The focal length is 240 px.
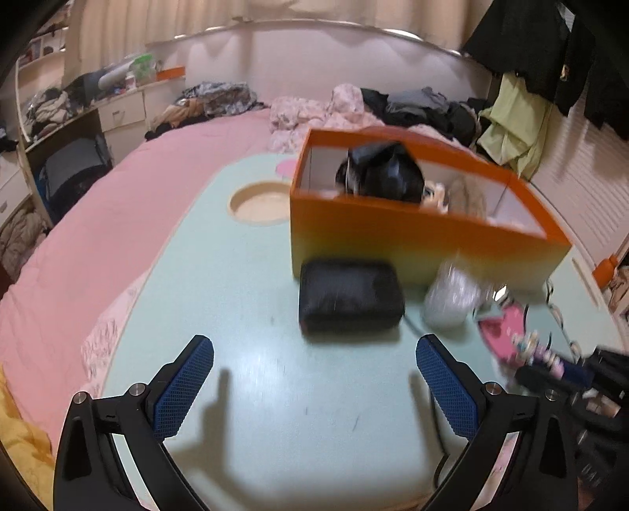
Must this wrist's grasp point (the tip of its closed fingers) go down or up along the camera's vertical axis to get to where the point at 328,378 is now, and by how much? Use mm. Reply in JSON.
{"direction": "down", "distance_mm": 26}

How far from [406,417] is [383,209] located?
114 mm

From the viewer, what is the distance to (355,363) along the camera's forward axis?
130mm

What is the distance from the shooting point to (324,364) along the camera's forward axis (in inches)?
5.10

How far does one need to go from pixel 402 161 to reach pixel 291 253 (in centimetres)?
8.8

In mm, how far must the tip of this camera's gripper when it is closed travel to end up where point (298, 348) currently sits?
16

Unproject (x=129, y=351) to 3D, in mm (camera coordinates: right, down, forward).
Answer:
(-124, 56, 120)

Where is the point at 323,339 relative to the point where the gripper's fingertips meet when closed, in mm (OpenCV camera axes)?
(6, 8, 9)

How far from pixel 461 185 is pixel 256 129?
3.104 feet

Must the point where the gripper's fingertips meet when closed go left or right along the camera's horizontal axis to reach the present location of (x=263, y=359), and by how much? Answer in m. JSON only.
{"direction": "left", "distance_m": 0.029}

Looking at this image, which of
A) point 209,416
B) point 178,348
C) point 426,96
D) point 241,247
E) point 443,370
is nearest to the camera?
point 443,370

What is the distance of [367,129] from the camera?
368 millimetres

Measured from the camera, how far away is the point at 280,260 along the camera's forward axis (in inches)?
7.11

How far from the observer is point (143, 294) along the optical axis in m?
0.151

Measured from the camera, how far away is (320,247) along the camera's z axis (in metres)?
0.143

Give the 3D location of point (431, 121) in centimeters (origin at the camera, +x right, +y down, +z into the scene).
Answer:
(51.6, -64.7, 83.5)

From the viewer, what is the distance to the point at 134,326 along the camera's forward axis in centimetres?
13.3

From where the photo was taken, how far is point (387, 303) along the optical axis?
127 mm

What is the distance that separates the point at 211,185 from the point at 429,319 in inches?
10.12

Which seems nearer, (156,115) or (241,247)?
(241,247)

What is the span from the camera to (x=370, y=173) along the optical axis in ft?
0.427

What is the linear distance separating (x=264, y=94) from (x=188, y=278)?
139.4 cm

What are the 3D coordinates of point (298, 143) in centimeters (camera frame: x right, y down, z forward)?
(-5.1, -40.8, 71.9)

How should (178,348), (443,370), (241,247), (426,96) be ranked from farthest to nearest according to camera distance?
(426,96)
(241,247)
(178,348)
(443,370)

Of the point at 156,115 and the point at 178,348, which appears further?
the point at 156,115

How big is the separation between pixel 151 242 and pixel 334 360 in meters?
0.460
